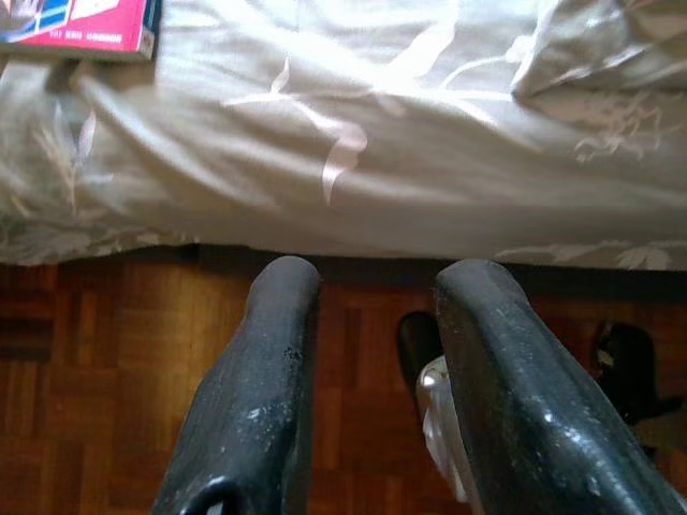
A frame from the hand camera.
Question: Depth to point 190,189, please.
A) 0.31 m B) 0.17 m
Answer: A)

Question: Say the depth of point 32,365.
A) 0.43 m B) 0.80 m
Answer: B)

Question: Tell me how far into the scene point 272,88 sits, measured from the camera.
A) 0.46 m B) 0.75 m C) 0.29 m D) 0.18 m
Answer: C)

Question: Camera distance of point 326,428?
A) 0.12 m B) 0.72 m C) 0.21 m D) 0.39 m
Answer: B)

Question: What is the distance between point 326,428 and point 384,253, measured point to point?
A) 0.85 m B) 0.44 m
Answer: B)

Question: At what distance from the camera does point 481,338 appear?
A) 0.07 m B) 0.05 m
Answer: A)

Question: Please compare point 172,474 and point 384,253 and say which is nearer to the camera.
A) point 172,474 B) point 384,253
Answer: A)

